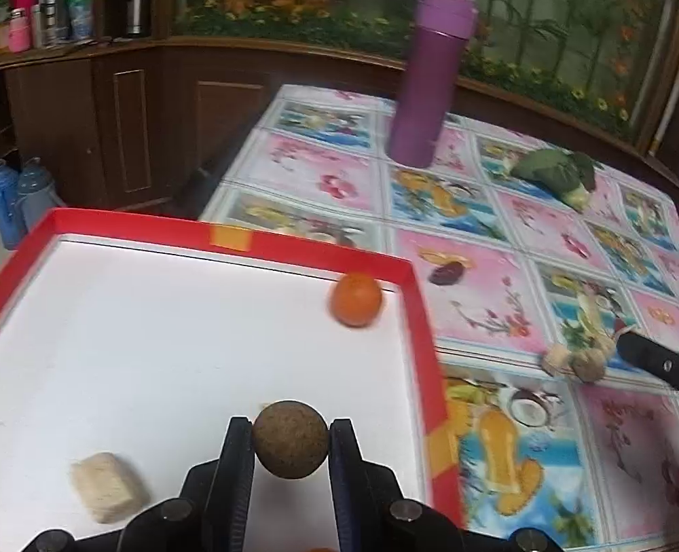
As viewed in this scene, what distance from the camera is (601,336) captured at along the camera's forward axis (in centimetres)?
31.0

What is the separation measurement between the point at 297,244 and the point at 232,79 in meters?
1.232

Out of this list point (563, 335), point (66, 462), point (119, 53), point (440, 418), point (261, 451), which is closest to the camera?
point (261, 451)

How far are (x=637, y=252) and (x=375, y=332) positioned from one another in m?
0.486

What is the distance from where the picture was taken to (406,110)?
1.561ft

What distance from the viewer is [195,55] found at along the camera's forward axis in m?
1.220

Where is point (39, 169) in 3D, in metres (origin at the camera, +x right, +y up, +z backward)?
(-1.063, 0.423, -1.197)

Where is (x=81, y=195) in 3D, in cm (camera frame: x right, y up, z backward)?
(-99.1, 34.2, -139.8)

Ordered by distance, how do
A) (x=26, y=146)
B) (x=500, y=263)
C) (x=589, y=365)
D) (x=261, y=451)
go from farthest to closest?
(x=26, y=146)
(x=500, y=263)
(x=589, y=365)
(x=261, y=451)

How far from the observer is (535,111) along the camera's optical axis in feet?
4.147

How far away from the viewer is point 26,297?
216mm

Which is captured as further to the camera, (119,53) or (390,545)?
(119,53)

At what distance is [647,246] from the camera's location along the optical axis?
535mm

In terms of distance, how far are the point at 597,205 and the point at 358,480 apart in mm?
683

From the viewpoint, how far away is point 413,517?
0.229 ft

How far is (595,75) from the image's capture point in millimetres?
1240

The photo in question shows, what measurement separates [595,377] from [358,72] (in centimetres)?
122.8

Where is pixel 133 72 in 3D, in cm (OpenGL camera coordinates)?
(-67.7, 72.3, -119.5)

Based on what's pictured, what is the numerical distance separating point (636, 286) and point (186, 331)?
1.630ft

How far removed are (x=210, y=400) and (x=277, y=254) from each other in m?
0.118

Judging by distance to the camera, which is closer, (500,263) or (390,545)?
(390,545)

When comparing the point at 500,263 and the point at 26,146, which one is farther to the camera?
the point at 26,146

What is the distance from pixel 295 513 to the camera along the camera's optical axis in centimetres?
16.8
